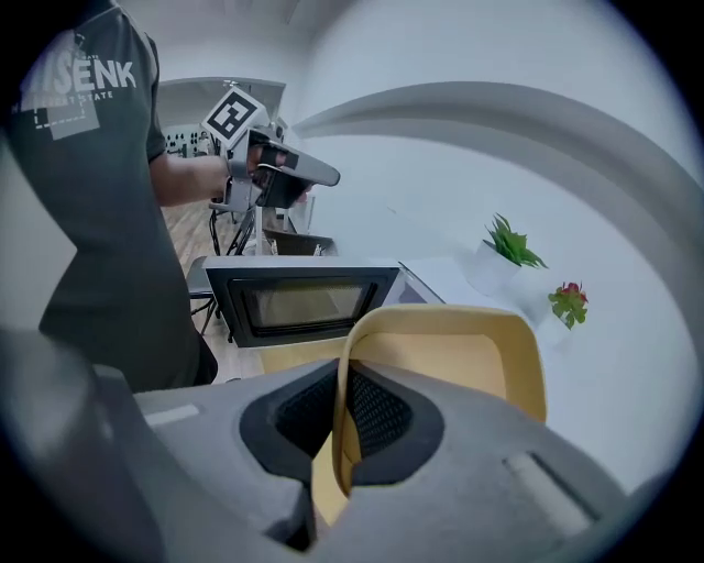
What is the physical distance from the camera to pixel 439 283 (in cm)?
31.8

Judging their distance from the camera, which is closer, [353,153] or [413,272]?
[413,272]

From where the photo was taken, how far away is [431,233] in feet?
1.959

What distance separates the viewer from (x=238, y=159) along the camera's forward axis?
0.464 ft

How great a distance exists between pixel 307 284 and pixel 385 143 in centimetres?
84.5

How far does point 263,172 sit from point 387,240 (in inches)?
27.43

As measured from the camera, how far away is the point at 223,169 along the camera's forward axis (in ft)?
0.548

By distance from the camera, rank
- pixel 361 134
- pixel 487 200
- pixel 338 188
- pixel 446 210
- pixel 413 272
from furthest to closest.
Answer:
pixel 338 188 > pixel 361 134 > pixel 446 210 > pixel 487 200 > pixel 413 272

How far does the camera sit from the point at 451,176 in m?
0.478

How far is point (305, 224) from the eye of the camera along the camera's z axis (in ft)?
5.602

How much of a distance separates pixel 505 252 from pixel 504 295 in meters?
0.127

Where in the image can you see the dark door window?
[296,304]

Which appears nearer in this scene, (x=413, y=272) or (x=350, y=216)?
(x=413, y=272)

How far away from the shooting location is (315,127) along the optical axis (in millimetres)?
1390

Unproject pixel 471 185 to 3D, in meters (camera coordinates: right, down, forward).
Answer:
(0.390, -0.307, 0.429)

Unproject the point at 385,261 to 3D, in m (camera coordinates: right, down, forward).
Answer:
(0.071, -0.038, 0.340)

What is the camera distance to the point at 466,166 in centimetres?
42.3

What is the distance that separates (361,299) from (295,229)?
1.996 meters
